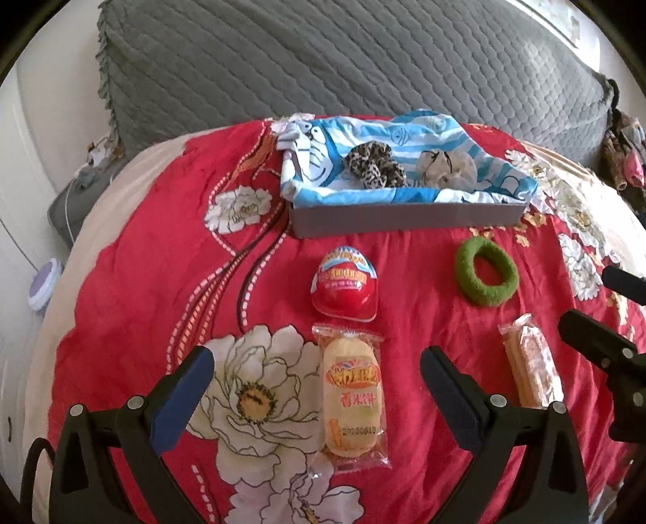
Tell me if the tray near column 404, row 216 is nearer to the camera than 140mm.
no

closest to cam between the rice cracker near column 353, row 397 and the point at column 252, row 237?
the rice cracker near column 353, row 397

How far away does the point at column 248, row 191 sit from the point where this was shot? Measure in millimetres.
304mm

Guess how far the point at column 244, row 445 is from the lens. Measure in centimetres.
13.9cm

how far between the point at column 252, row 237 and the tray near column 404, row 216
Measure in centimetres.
16.0cm

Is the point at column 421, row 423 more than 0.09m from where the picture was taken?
yes

